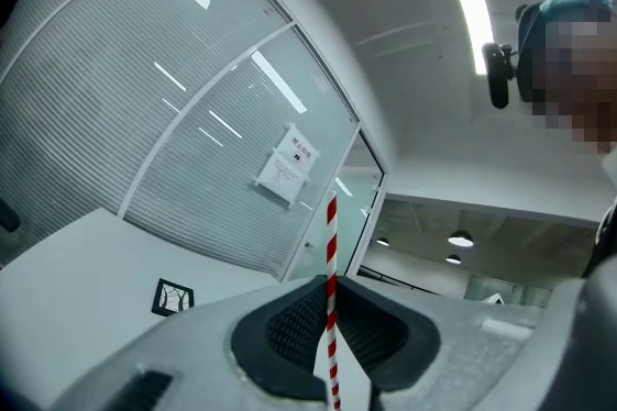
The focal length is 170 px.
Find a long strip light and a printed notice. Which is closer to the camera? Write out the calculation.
Long strip light: pixel (257, 57), depth ≈ 80.5 cm
Printed notice: pixel (279, 176), depth ≈ 106.6 cm
Depths: 80.5 < 106.6
Answer: long strip light
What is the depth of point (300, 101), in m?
1.105
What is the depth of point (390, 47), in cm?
155.9
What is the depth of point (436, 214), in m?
4.573
